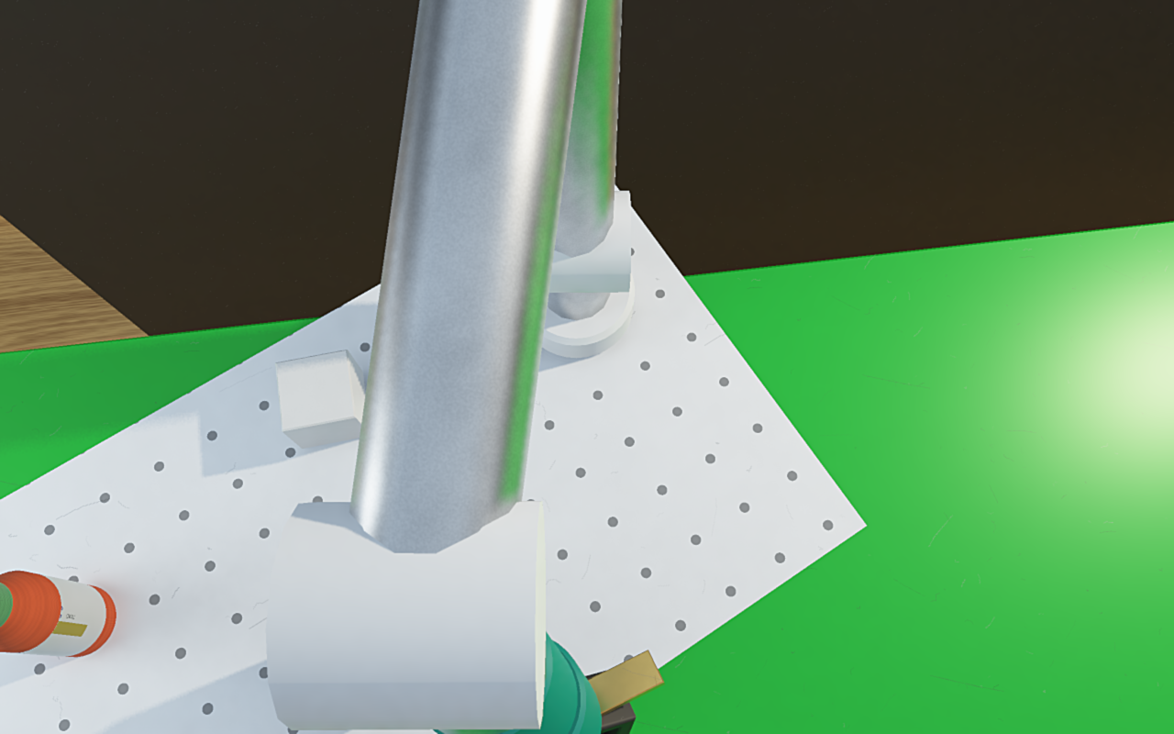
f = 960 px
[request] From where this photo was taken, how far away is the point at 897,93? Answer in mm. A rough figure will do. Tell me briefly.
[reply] Depth: 985 mm.
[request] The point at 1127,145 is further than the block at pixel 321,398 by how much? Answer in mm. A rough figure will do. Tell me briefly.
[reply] Roughly 497 mm.
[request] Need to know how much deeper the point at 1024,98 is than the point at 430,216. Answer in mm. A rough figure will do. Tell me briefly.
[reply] Roughly 757 mm farther from the camera.
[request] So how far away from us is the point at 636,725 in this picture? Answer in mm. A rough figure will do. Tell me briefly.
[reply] Roughly 637 mm.
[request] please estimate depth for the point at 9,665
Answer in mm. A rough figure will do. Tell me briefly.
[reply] Approximately 649 mm.
